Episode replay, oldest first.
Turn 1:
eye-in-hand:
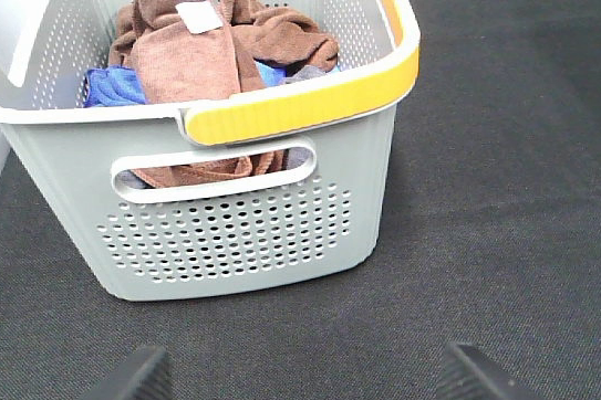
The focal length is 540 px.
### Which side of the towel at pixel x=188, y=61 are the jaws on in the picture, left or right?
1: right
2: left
1

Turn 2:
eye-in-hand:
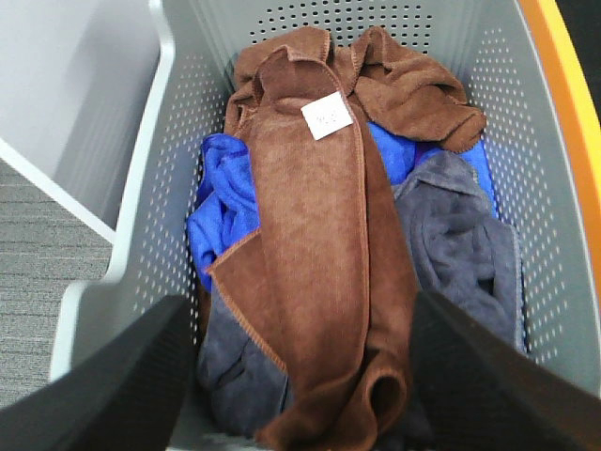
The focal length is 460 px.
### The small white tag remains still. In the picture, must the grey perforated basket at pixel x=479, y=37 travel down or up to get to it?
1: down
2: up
1

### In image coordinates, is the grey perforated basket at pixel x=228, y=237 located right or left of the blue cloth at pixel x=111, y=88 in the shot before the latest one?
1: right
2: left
1

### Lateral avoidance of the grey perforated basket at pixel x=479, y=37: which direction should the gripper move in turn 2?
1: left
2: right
1

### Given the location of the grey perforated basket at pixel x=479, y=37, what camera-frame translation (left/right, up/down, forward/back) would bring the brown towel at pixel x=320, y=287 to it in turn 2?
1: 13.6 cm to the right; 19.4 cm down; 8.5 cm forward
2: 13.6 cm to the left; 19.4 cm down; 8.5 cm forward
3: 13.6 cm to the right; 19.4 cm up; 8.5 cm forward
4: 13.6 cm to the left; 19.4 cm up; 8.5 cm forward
3

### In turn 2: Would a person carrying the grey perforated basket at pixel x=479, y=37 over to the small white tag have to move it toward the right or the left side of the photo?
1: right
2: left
2

